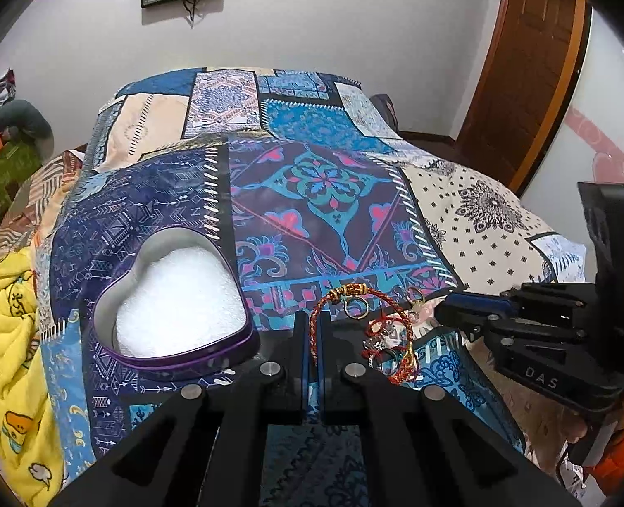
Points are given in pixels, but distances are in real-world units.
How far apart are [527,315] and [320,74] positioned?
80.2 cm

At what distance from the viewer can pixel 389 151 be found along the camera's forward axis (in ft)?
1.577

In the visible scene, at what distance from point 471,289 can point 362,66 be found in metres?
1.554

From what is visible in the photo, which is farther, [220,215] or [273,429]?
[220,215]

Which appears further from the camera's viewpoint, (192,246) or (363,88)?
(363,88)

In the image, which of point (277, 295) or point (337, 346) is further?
point (277, 295)

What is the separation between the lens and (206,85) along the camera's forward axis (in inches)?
20.36

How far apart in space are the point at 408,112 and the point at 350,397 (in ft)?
6.481

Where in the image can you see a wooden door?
(520, 92)

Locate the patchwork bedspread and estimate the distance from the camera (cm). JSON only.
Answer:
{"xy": [322, 187], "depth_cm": 23.7}

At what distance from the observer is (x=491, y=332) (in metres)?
0.117

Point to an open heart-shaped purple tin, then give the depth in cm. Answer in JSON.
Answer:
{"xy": [106, 303], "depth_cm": 11.6}

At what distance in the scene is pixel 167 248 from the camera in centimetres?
15.7

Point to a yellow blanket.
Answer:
(12, 320)

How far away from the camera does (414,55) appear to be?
1194 millimetres

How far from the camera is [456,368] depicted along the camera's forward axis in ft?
0.474

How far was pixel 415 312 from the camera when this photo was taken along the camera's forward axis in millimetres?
188

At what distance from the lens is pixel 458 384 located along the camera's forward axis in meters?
0.135

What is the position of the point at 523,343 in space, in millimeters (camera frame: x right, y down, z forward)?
(111, 47, 92)

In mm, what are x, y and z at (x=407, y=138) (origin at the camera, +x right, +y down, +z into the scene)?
(741, -902, 1740)

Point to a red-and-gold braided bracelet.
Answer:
[346,289]

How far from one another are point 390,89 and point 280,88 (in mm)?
1223
